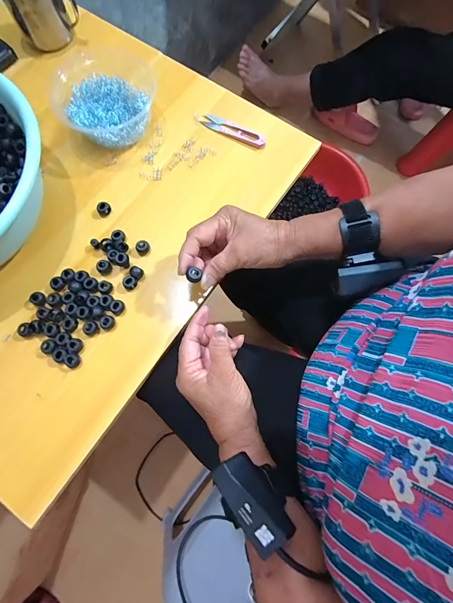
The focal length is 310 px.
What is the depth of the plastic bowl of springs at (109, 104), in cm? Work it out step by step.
Opposite edges: (51, 98), (154, 98)
Real span ~ 14.3 cm
Apparent span = 154 - 51 = 103 px
Depth = focal length * real span / apparent span = 310 * 14.3 / 103 = 43.0 cm
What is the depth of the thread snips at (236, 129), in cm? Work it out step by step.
Opposite edges: (201, 117), (265, 145)
Real span ~ 10.2 cm
Apparent span = sqrt((265 - 201)**2 + (145 - 117)**2) = 70 px
Depth = focal length * real span / apparent span = 310 * 10.2 / 70 = 45.2 cm
